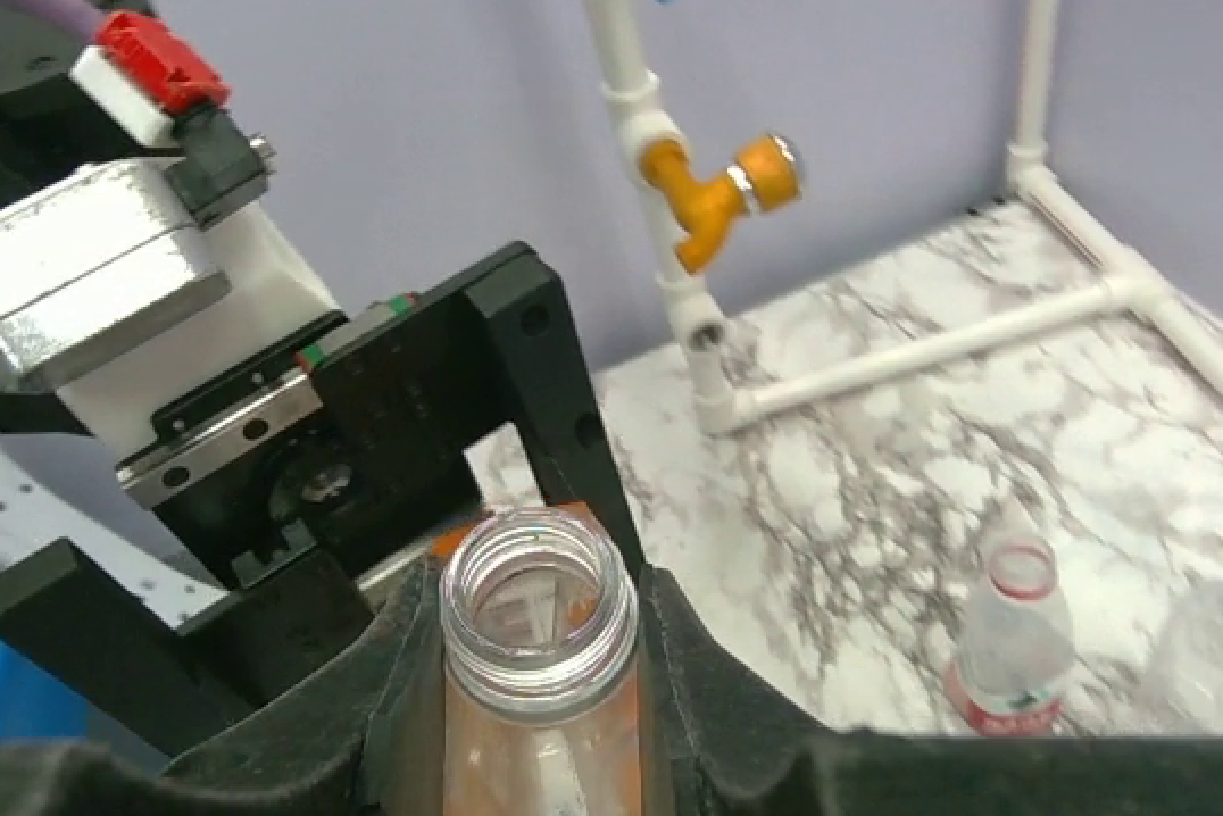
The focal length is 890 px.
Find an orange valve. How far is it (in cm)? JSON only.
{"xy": [760, 180], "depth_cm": 47.5}
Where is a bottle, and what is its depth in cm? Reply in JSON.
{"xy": [1008, 678], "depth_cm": 48.4}
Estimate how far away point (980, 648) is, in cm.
48.5
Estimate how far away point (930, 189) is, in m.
0.87
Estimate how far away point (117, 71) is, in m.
0.16
